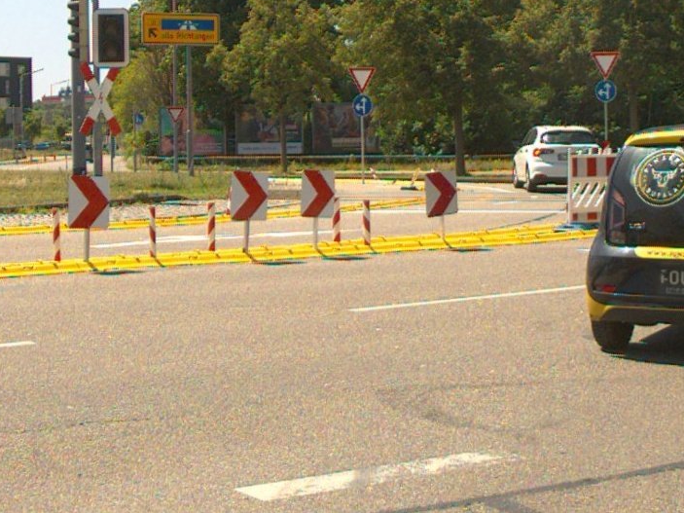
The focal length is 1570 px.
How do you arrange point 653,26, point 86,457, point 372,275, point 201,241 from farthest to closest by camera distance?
1. point 653,26
2. point 201,241
3. point 372,275
4. point 86,457

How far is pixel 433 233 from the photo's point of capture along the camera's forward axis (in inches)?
835

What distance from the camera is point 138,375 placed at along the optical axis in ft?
31.6

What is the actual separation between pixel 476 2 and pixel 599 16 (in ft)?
20.7

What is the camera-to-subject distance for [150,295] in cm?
1364

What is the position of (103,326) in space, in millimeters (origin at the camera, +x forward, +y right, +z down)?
(11622, -1766, 492)

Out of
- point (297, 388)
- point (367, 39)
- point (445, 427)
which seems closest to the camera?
point (445, 427)

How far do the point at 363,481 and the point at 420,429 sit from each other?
116cm

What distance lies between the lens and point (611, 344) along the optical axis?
10.1 m

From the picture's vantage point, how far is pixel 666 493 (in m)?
6.81

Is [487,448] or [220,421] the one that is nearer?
[487,448]

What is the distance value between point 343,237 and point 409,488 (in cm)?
1359

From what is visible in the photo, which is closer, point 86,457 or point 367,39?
point 86,457

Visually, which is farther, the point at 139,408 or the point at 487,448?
the point at 139,408

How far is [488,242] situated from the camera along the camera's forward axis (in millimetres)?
19163

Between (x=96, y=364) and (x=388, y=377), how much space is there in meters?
1.86

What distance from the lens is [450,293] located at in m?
14.0

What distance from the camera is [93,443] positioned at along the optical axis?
7630 millimetres

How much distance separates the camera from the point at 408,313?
12.6 metres

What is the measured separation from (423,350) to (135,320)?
2494 mm

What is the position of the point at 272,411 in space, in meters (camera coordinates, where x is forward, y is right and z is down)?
(8.46, -0.37, 0.78)

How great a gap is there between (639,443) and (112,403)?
2849 mm

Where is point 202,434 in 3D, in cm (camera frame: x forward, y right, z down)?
(783, -69, 84)
